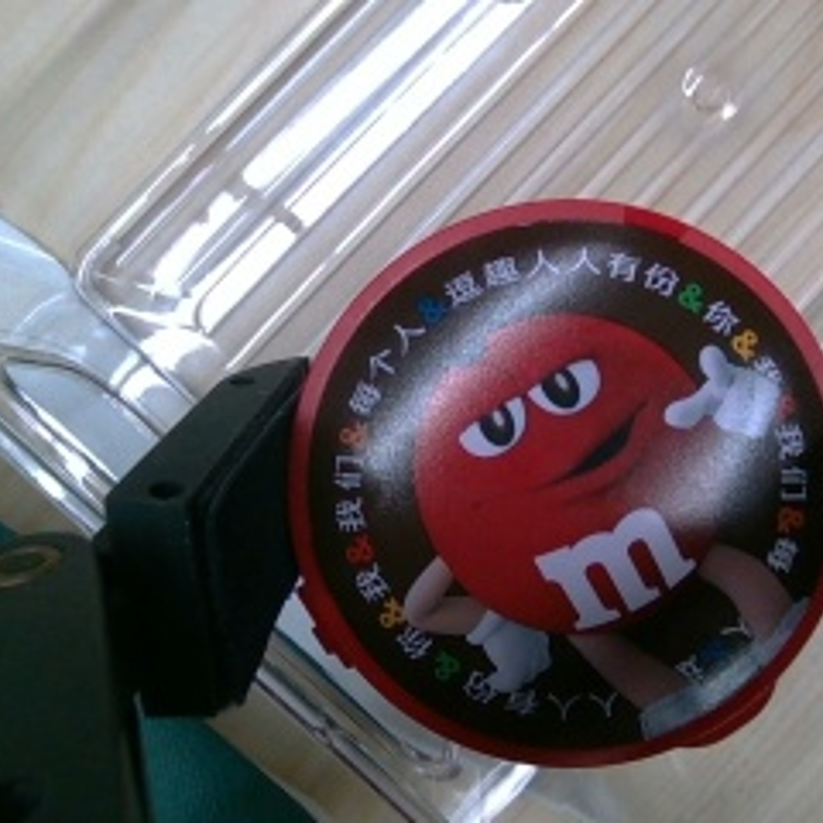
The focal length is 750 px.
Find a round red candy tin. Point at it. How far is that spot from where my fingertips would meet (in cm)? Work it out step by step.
Where the fingertips would meet: at (574, 461), depth ≈ 11.4 cm
Round red candy tin: at (574, 461), depth ≈ 7.7 cm
Ahead = object depth − fingertip depth = 7.7 − 11.4 = -3.7 cm
Right of the fingertips ≈ -0.3 cm
Down from the fingertips ≈ -0.2 cm
Straight-line distance = √(ahead² + right² + down²) = √((-3.7)² + (-0.3)² + (-0.2)²) = 3.7 cm
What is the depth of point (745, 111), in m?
0.169
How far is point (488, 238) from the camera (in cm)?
8.1
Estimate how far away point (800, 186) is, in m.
0.169
